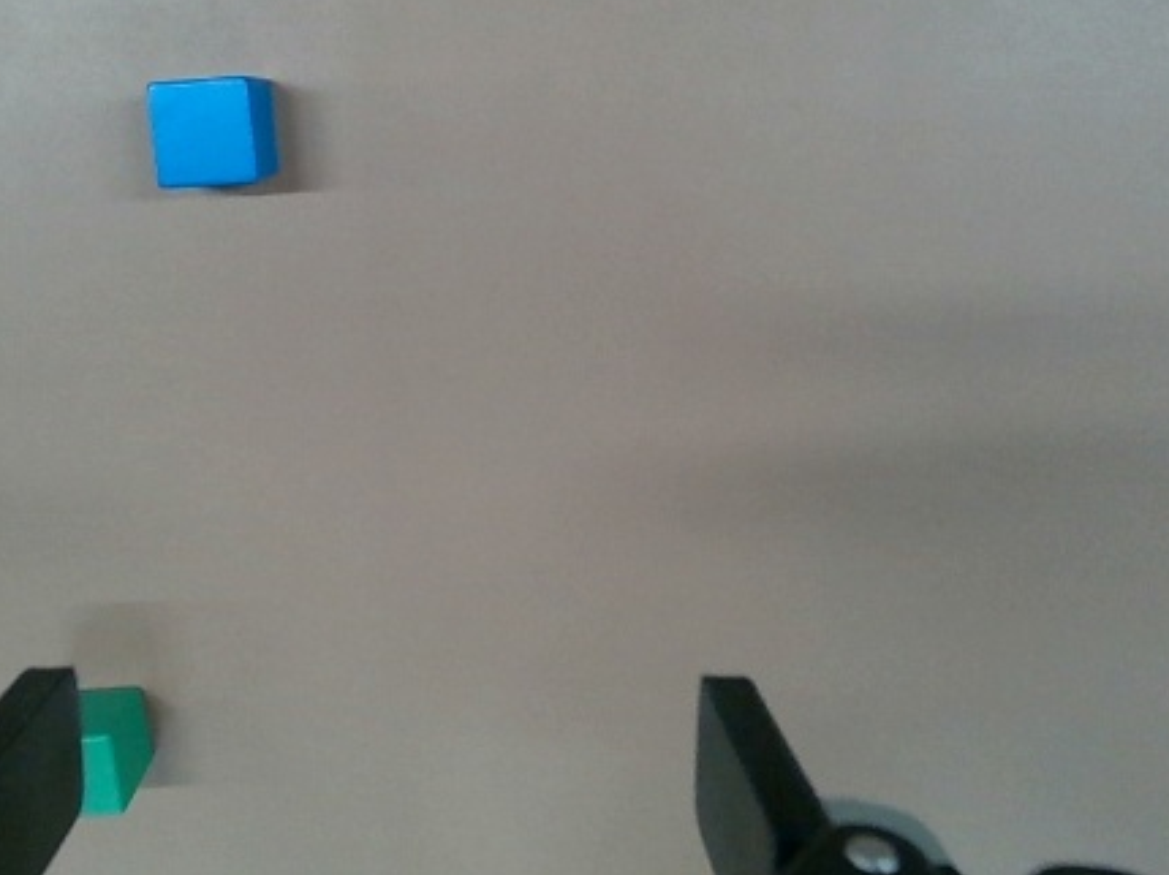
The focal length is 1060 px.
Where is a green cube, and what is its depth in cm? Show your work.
Location: (115, 710)
Edge pixels: (115, 688), (119, 813)
Apparent size = √((119 − 115)² + (813 − 688)²) = 125 px
Physical size ≈ 6.6 cm
Distance from the camera = focal length × physical size ÷ apparent size = 1060 × 6.6 ÷ 125 = 56.0 cm
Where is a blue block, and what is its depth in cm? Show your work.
Location: (210, 126)
Edge pixels: (152, 136), (274, 128)
Apparent size = √((274 − 152)² + (136 − 128)²) = 122 px
Physical size ≈ 5.7 cm
Distance from the camera = focal length × physical size ÷ apparent size = 1060 × 5.7 ÷ 122 = 49.5 cm
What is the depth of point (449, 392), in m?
0.561
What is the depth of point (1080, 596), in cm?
57.4
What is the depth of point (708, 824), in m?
0.143
